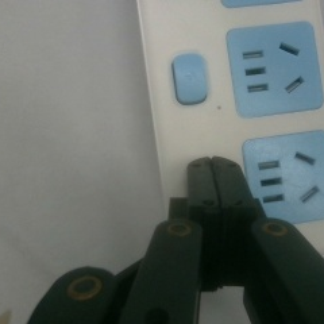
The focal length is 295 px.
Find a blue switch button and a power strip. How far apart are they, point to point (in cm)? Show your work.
Blue switch button: at (189, 78), depth ~ 10.7 cm
Power strip: at (165, 102), depth ~ 10.8 cm
Gap in the image plane ~ 1.2 cm
Depth gap = 10.8 - 10.7 = 0.1 cm
Total distance = sqrt(gap in the image plane**2 + depth gap**2) = sqrt(1.2**2 + 0.1**2) = 1.2 cm
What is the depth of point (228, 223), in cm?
7.5
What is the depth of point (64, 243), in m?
0.133
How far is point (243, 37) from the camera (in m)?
0.109
